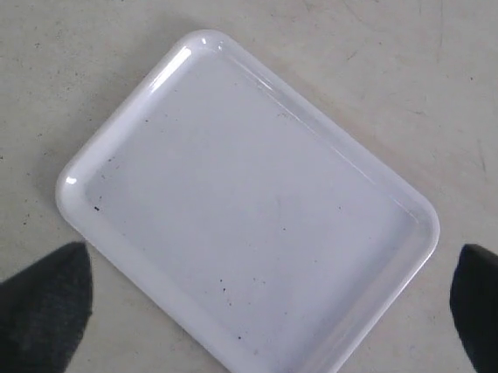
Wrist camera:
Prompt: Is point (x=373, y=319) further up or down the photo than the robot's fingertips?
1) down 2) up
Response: 1

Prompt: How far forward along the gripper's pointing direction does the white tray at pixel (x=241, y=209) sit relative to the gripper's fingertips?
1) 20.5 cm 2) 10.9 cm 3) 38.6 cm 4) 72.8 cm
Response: 1

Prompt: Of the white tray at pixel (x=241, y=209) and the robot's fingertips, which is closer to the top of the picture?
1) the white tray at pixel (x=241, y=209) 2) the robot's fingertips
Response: 1

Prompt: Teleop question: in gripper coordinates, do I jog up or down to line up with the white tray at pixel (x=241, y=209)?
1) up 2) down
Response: 2

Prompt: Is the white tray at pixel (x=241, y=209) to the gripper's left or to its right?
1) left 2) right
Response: 1

